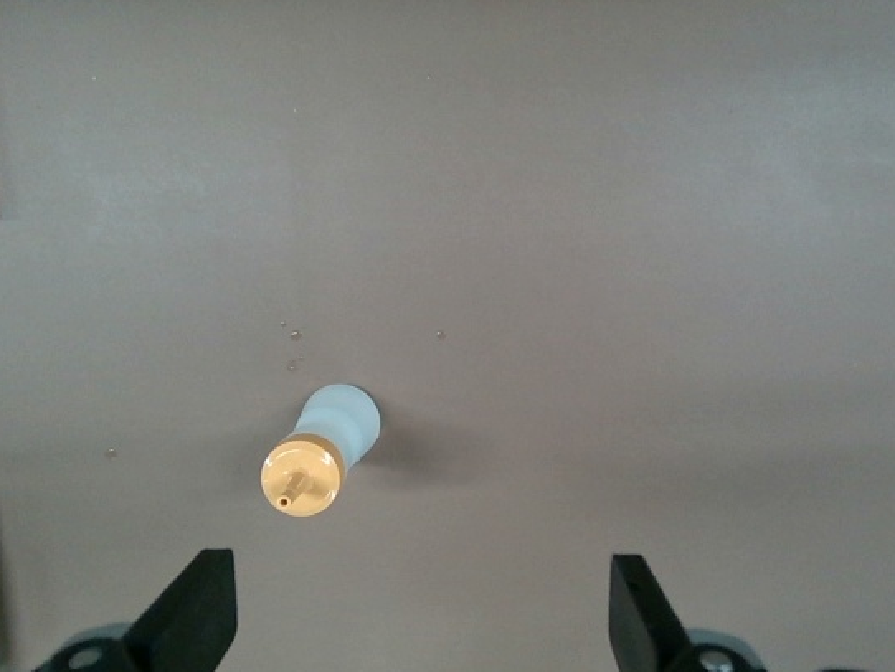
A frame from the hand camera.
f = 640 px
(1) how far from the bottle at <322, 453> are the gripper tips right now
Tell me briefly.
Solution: The distance separating the bottle at <322, 453> from the fingertips is 276 mm.
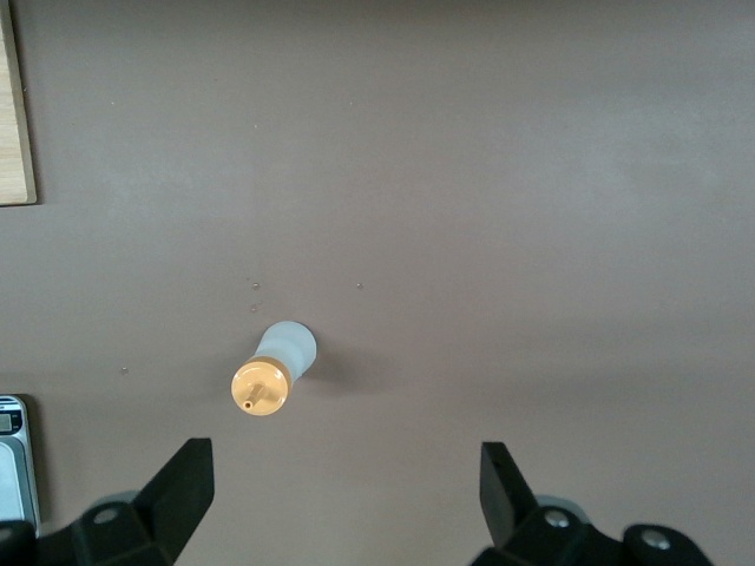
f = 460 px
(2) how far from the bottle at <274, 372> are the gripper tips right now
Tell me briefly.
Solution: The distance separating the bottle at <274, 372> from the fingertips is 276 mm.
